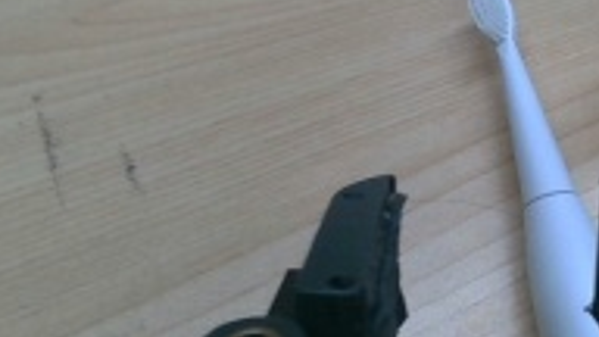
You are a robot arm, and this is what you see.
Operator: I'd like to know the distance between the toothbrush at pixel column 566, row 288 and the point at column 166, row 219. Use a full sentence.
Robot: The toothbrush at pixel column 566, row 288 and the point at column 166, row 219 sit about 4.5 inches from each other.
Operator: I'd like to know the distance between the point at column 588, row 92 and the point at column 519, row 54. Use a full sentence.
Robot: The point at column 588, row 92 and the point at column 519, row 54 sit about 1.1 inches from each other.
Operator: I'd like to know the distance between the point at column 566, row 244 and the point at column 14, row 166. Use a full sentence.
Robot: The point at column 566, row 244 and the point at column 14, row 166 sit about 6.4 inches from each other.
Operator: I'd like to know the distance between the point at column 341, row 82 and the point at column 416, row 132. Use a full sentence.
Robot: The point at column 341, row 82 and the point at column 416, row 132 sit about 1.2 inches from each other.
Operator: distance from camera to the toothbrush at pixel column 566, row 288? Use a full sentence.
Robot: The estimated depth of the toothbrush at pixel column 566, row 288 from the camera is 6.4 inches.
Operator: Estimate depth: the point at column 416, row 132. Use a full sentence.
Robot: The depth at the point at column 416, row 132 is 8.3 inches.
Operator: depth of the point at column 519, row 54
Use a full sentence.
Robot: Seen from the camera, the point at column 519, row 54 lies at a depth of 8.3 inches.
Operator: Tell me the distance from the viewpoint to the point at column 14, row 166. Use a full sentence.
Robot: By my estimate, the point at column 14, row 166 is 8.7 inches from the camera.
